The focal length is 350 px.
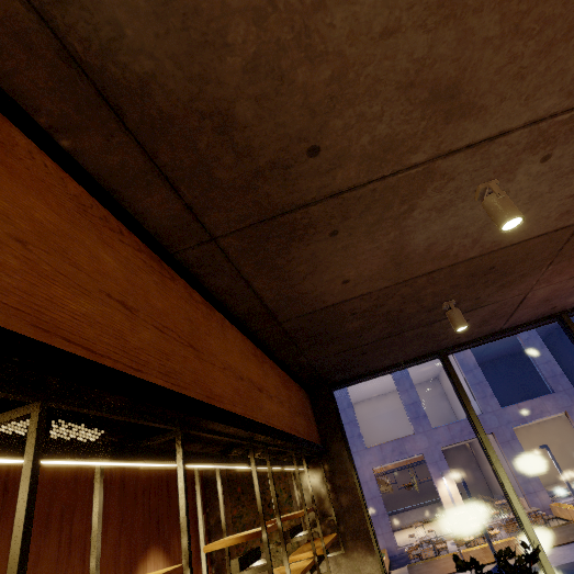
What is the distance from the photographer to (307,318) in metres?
3.60

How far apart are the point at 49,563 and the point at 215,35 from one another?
4.13 meters

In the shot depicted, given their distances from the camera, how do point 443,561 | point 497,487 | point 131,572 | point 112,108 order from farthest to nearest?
point 497,487, point 443,561, point 131,572, point 112,108

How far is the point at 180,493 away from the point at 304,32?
83.6 inches

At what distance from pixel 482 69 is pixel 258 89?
1.09 metres

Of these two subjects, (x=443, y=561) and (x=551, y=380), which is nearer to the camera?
(x=443, y=561)

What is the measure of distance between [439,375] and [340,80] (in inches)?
1179

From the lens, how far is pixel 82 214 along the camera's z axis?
1.59 m

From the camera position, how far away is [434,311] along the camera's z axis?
168 inches

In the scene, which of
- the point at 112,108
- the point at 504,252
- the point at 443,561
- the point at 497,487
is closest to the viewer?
the point at 112,108

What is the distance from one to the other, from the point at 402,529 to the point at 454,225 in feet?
88.9

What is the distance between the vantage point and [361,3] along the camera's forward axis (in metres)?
1.29

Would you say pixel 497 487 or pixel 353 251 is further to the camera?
pixel 497 487

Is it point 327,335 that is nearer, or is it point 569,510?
point 327,335

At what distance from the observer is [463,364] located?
839 inches

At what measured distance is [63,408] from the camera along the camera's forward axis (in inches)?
49.7

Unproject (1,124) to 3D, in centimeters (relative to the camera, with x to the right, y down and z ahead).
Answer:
(-105, -60, 129)

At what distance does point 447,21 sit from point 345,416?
2248 centimetres

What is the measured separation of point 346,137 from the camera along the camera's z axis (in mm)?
1801

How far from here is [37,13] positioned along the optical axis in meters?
1.12

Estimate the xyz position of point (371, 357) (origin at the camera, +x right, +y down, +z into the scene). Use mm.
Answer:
(1276, 1048, 5290)

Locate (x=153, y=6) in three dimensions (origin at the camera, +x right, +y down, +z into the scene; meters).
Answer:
(-0.45, -0.95, 1.17)

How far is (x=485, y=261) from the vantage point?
3429mm
